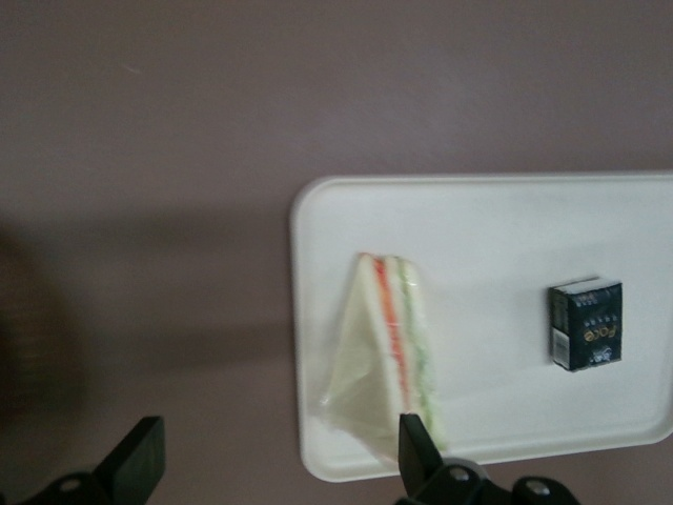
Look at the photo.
the tray located at <494, 231> distance from viewpoint: 349 millimeters.
the spot at pixel <281, 452> distance from viewpoint: 359 millimeters.
the spot at pixel <337, 304> distance from viewpoint: 340 millimeters.
the spot at pixel <632, 248> distance from viewpoint: 371 millimeters.
the spot at pixel <392, 271> distance from viewpoint: 342 millimeters.
the spot at pixel <276, 460> distance from viewpoint: 359 millimeters.
depth at the spot at pixel <565, 394>: 391 millimeters.
